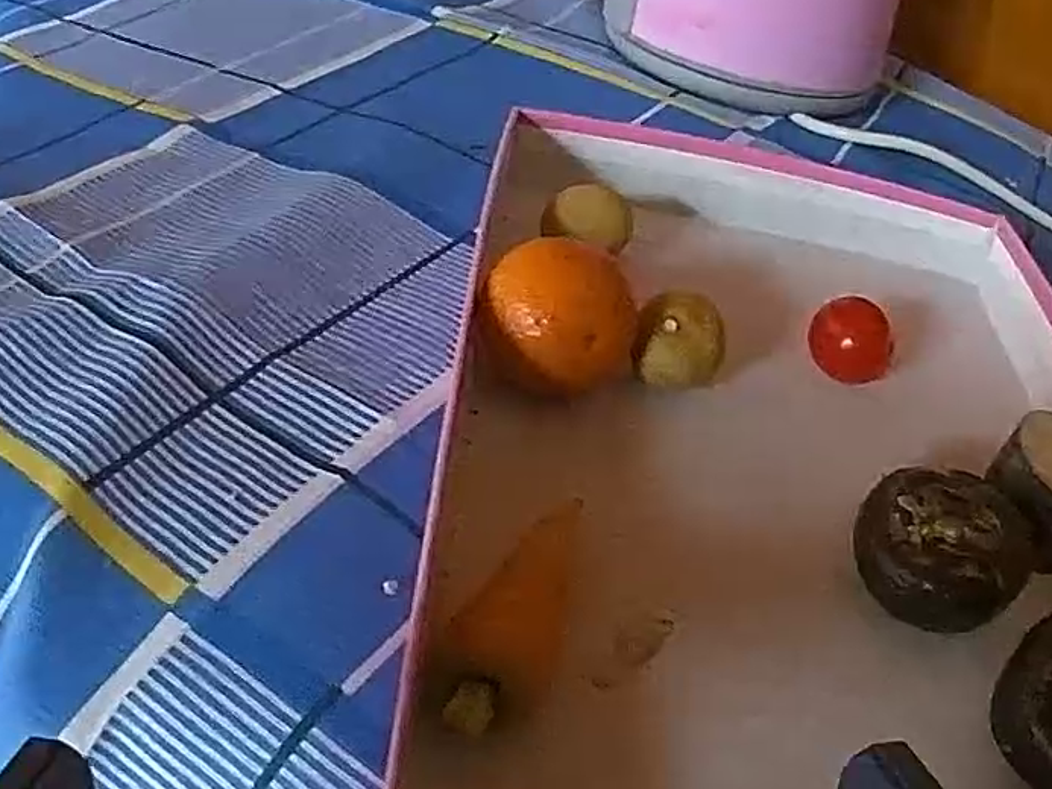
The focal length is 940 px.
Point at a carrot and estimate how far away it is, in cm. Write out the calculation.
Location: (500, 648)
Endpoints: (481, 586), (561, 656)
Span in the image = √((561 - 481)² + (656 - 586)²) = 106 px
Actual span ≈ 1.9 cm
Distance = focal length · actual span / span in the image = 940 · 1.9 / 106 = 16.8 cm
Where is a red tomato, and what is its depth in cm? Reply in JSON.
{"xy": [846, 333], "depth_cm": 24.3}
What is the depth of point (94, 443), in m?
0.21
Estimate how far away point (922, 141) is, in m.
0.37
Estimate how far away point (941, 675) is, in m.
0.19
